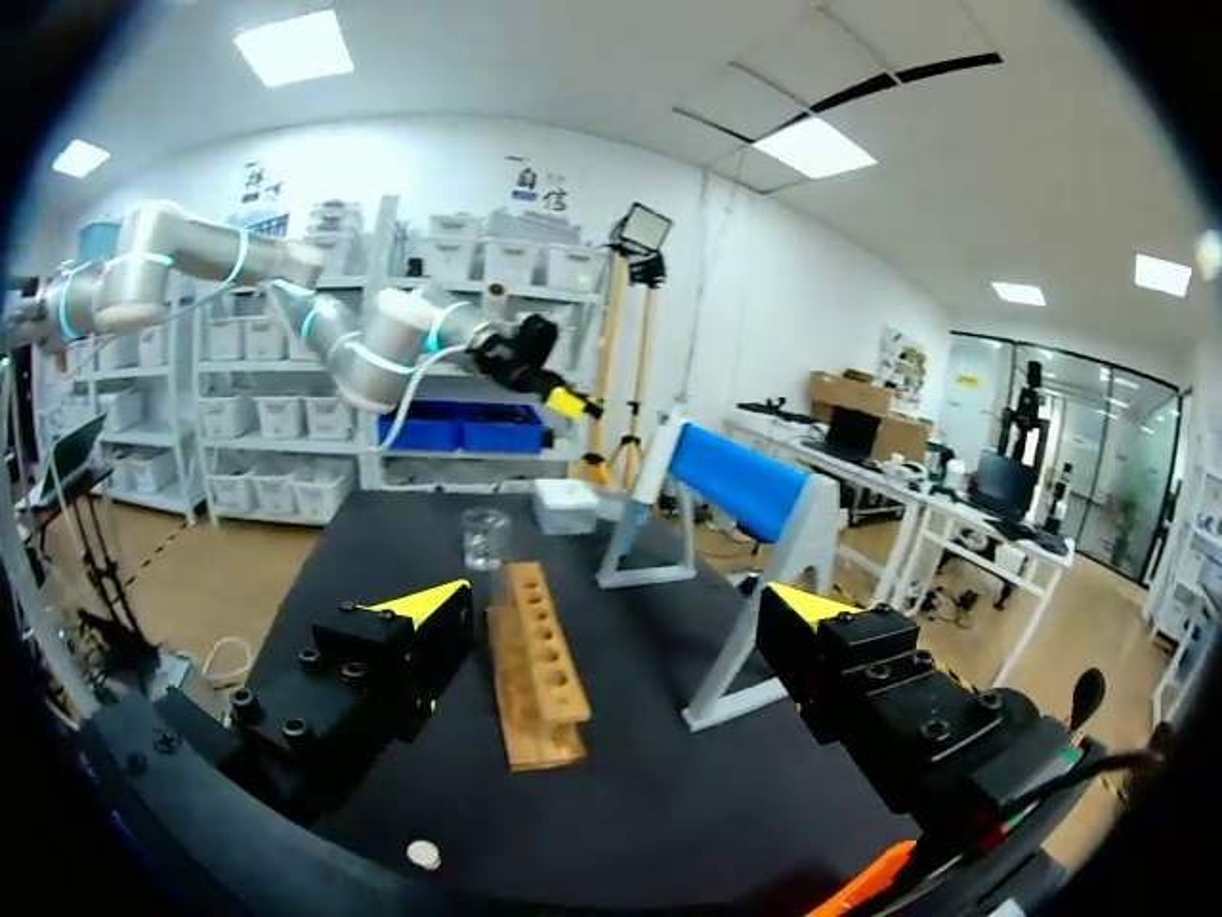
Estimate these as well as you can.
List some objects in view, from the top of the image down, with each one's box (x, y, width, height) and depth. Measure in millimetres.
- white storage bin: [430, 214, 53, 27]; 1702 mm
- white storage bin: [483, 239, 57, 48]; 1800 mm
- white storage bin: [422, 239, 55, 42]; 1729 mm
- white storage bin: [546, 245, 59, 47]; 1882 mm
- cardboard box: [810, 373, 82, 49]; 2993 mm
- white storage bin: [254, 395, 50, 44]; 1553 mm
- white storage bin: [302, 397, 51, 42]; 1677 mm
- blue storage bin: [378, 401, 88, 50]; 1799 mm
- blue storage bin: [460, 403, 86, 52]; 1884 mm
- white desk: [726, 409, 202, 197]; 2331 mm
- cardboard box: [871, 415, 59, 49]; 2861 mm

